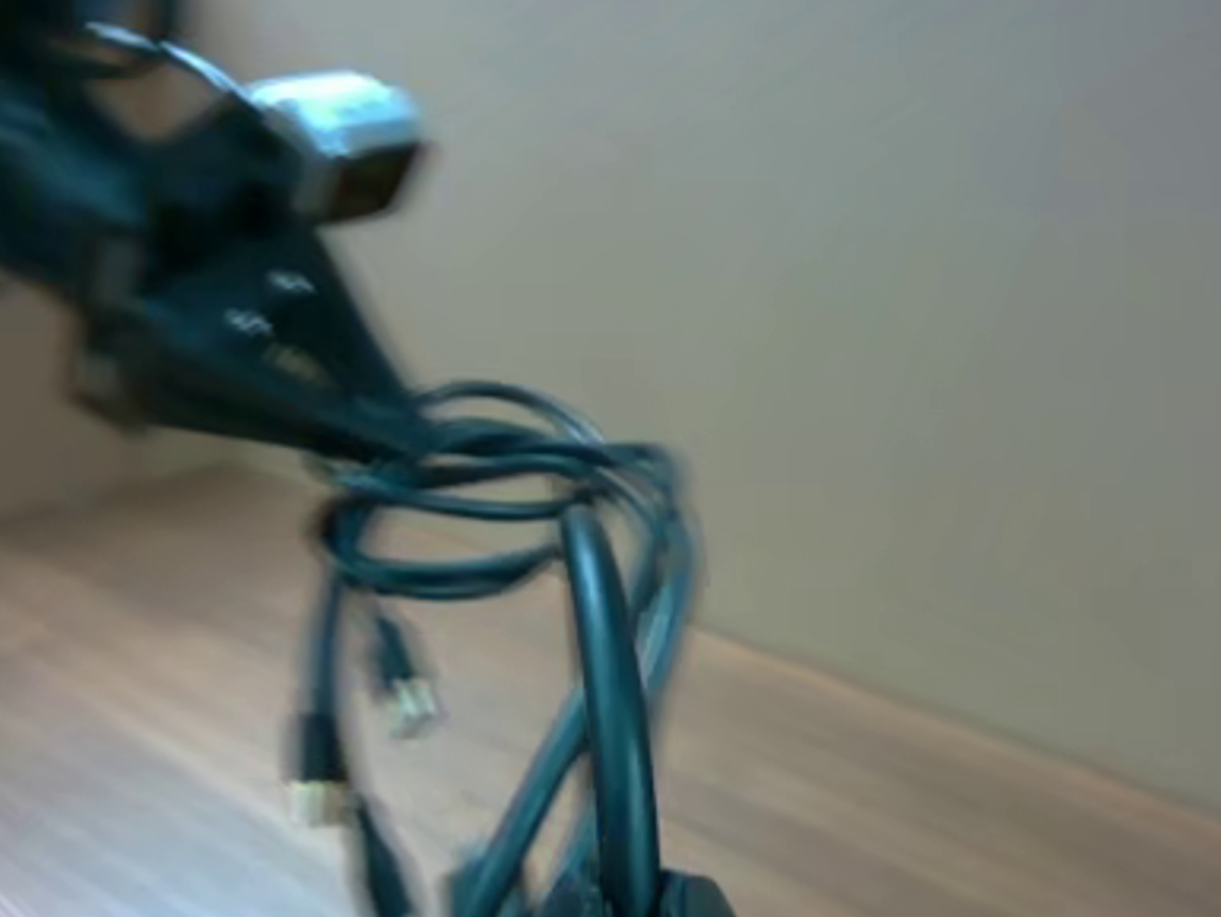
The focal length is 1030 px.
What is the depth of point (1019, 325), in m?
0.651
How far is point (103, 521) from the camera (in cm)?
96.7
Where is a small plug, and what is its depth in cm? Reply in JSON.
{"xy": [318, 775], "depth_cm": 28.1}
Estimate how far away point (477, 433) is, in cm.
32.0
